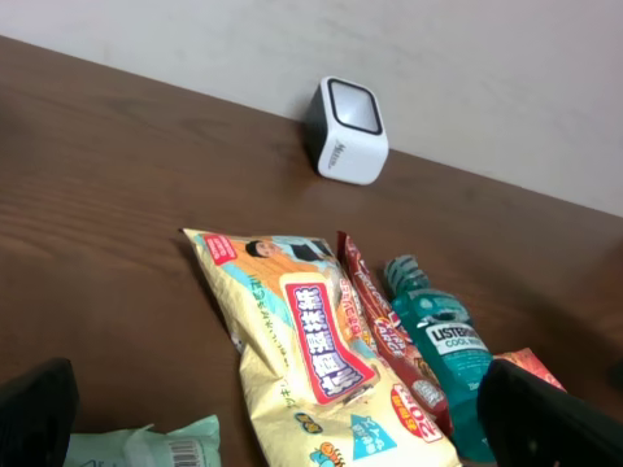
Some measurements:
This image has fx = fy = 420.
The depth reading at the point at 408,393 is 27.7 cm.
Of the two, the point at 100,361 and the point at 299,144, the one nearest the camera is the point at 100,361.
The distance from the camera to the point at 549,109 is 72.3 cm.
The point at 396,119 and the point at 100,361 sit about 56.5 cm from each other.
